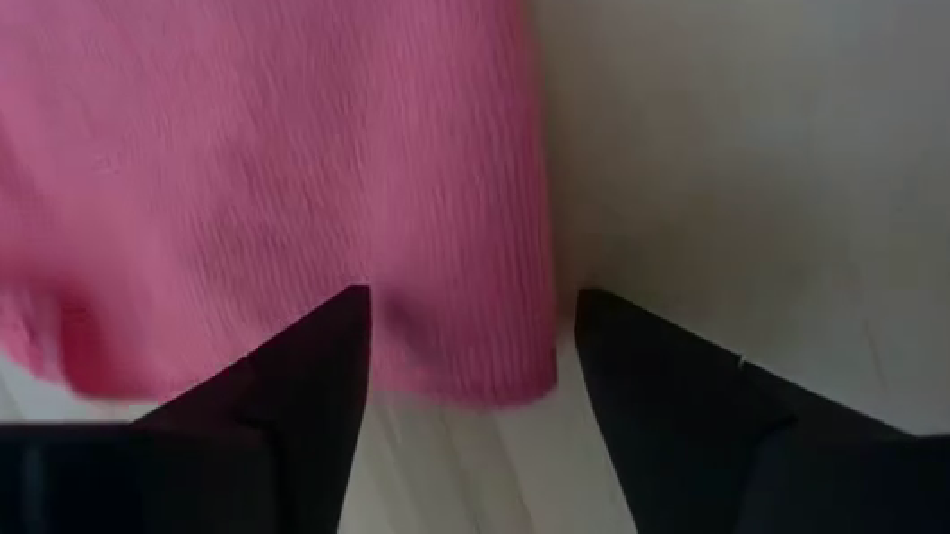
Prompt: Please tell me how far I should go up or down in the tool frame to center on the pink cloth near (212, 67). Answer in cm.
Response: Up: 4.4 cm.

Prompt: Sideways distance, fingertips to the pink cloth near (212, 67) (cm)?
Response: Left: 5.6 cm.

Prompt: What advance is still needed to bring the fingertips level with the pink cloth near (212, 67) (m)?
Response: Approximately 0.026 m.

